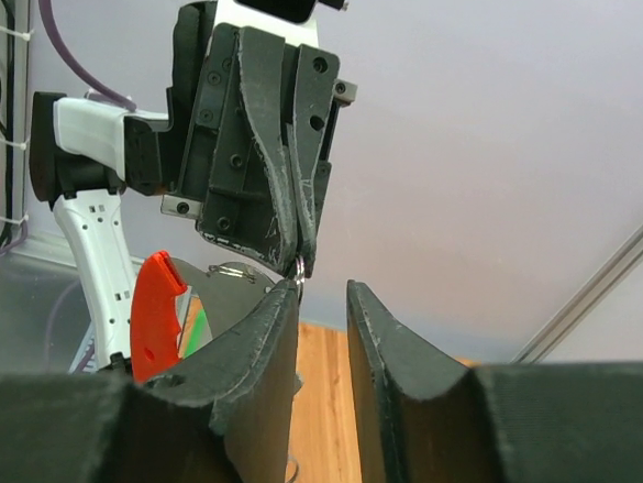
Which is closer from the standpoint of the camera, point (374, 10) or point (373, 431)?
point (373, 431)

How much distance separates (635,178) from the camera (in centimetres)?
76.7

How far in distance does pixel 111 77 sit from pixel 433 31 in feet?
1.421

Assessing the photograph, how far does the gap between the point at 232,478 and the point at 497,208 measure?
795 mm

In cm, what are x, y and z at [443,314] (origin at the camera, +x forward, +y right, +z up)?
(93.5, 24.2, -14.4)

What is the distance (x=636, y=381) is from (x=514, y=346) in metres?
1.068

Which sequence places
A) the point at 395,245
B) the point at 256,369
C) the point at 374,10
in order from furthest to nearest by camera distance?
the point at 395,245 → the point at 374,10 → the point at 256,369

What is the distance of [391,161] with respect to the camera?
728 mm

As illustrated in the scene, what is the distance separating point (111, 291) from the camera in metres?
0.512

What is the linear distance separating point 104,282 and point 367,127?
412 millimetres

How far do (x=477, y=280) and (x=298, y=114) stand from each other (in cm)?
75.0

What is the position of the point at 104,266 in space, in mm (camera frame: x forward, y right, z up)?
(515, -236, -27)

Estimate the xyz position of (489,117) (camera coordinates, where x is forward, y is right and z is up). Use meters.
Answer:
(0.691, 0.249, 0.184)

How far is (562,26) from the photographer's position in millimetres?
617

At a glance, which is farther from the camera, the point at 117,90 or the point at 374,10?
the point at 117,90

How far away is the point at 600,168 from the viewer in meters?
0.753

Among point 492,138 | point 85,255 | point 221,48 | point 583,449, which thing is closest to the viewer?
point 583,449

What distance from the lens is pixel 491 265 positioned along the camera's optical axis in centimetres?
86.5

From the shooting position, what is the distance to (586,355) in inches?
35.14

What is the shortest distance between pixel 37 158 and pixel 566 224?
801 mm

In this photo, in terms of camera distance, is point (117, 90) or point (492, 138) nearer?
point (117, 90)

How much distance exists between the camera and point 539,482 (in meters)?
0.030

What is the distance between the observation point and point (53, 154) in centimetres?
49.9
